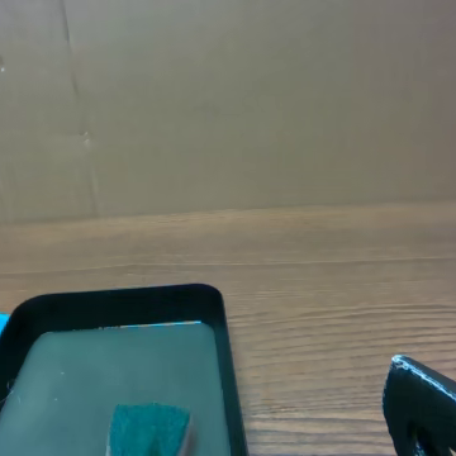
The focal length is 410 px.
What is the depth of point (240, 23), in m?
0.53
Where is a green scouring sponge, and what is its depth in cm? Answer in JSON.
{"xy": [151, 426], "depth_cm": 26.0}
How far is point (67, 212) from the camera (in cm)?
64.4
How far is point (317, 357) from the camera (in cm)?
34.3
